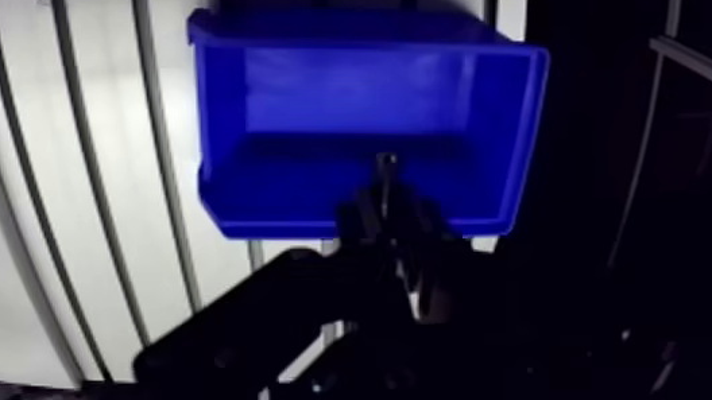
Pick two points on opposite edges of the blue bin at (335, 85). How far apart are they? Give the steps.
Actual size: about 17.2 cm
Edge pixels: (201, 123), (537, 123)
Apparent size = 537 - 201 = 336 px
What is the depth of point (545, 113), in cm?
132.8
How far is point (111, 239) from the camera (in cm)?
35.1
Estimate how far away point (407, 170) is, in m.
0.30
